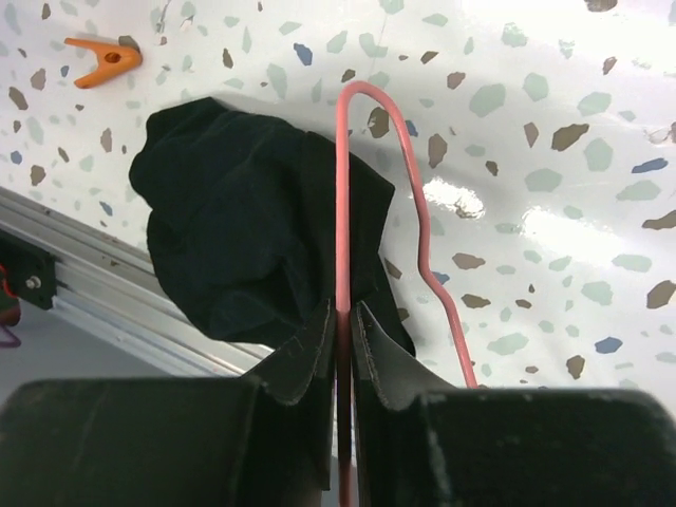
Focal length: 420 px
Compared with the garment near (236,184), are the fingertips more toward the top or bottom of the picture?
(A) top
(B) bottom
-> B
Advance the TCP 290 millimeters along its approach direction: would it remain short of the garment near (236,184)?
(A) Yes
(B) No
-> B
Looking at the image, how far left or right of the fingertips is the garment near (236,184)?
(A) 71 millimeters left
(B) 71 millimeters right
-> A
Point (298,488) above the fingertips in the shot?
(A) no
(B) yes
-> A
